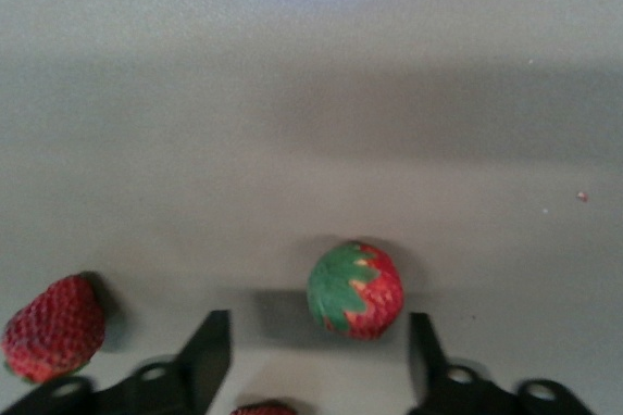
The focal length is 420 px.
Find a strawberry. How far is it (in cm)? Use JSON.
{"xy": [51, 338], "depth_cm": 15.3}
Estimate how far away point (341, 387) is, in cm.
17.8
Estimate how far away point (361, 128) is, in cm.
14.1
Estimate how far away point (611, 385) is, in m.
0.17
